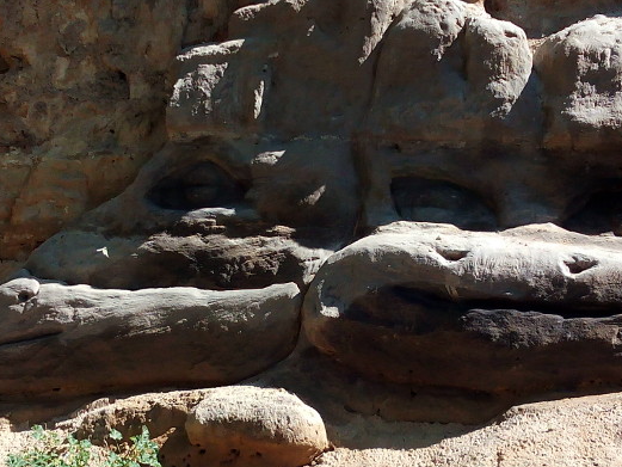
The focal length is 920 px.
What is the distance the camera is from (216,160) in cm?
481

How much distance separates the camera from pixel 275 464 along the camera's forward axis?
3824 millimetres

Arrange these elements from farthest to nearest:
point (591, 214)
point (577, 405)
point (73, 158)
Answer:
point (73, 158) > point (591, 214) > point (577, 405)

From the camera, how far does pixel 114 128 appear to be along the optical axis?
209 inches

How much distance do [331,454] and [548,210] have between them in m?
1.55

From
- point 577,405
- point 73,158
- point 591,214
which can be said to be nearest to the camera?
point 577,405

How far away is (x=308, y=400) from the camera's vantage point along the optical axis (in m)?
4.11

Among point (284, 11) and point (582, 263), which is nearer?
point (582, 263)

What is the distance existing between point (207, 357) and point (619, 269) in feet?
6.37

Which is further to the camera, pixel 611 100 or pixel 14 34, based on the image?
pixel 14 34

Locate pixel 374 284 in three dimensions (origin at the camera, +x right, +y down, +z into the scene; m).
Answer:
(0.28, 0.23, 4.04)

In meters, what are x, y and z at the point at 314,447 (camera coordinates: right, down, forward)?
(0.02, 0.89, 3.83)

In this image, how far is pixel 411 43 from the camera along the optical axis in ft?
15.2

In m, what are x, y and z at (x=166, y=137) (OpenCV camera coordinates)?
(-0.80, -0.53, 5.15)

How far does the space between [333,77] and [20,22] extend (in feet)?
6.48

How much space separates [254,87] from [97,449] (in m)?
1.96

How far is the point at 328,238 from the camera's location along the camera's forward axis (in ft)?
15.1

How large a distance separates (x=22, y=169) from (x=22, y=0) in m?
1.02

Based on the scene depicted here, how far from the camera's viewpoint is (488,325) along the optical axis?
3865 mm

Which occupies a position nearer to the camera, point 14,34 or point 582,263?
point 582,263

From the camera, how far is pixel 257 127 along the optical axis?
481 centimetres

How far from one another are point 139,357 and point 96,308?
33 cm

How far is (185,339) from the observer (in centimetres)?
441
